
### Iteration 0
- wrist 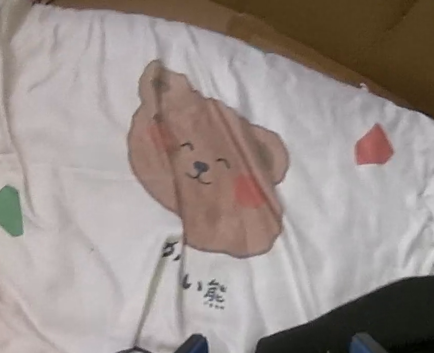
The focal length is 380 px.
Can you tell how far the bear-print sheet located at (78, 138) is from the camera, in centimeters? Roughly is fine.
36 cm
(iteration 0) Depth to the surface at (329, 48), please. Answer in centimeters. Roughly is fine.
58 cm
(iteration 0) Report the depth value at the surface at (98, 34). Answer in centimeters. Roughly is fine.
43 cm

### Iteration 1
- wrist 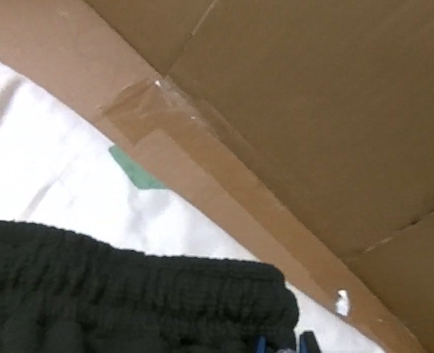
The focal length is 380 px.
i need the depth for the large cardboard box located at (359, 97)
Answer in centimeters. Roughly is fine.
21 cm

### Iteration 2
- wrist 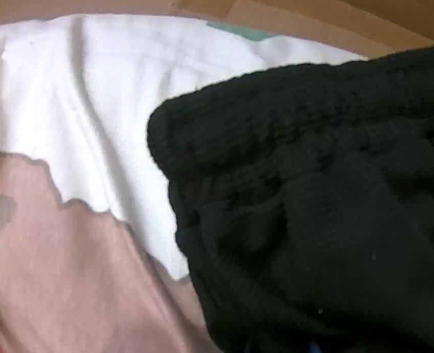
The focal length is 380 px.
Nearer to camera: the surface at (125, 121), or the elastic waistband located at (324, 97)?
the elastic waistband located at (324, 97)
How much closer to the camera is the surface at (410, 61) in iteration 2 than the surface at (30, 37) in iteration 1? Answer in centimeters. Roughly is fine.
12 cm
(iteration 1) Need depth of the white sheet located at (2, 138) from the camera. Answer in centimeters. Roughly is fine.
19 cm

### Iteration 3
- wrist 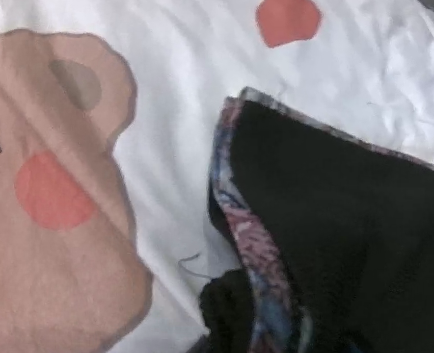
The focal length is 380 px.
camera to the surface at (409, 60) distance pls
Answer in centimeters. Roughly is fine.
28 cm
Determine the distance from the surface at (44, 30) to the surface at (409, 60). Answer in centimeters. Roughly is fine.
27 cm
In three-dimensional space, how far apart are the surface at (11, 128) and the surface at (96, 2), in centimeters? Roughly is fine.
9 cm
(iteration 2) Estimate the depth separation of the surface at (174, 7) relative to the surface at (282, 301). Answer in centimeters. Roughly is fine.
13 cm
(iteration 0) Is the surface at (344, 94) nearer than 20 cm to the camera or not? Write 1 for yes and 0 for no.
0
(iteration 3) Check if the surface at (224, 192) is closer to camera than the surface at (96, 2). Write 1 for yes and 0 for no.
1
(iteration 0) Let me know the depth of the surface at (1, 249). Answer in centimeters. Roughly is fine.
29 cm
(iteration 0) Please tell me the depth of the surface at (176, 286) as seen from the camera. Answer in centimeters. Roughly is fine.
32 cm
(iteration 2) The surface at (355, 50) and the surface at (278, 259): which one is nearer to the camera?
the surface at (278, 259)
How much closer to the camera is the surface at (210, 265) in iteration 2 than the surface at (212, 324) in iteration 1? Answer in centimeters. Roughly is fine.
3 cm
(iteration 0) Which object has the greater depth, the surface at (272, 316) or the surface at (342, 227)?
the surface at (342, 227)
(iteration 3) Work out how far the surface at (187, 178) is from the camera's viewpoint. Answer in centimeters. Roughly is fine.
17 cm
